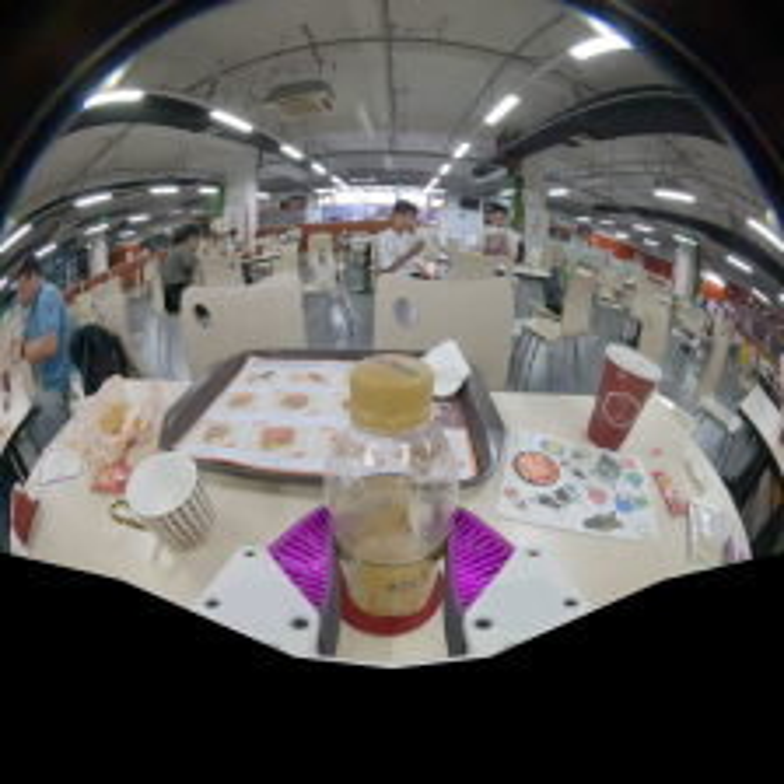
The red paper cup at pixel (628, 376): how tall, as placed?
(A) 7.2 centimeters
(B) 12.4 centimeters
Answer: (B)
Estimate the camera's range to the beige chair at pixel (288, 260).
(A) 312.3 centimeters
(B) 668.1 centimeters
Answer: (A)
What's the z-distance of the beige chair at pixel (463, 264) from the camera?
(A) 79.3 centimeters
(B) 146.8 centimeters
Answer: (B)
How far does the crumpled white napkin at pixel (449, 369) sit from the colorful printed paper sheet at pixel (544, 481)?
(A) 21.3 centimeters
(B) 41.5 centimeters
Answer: (A)
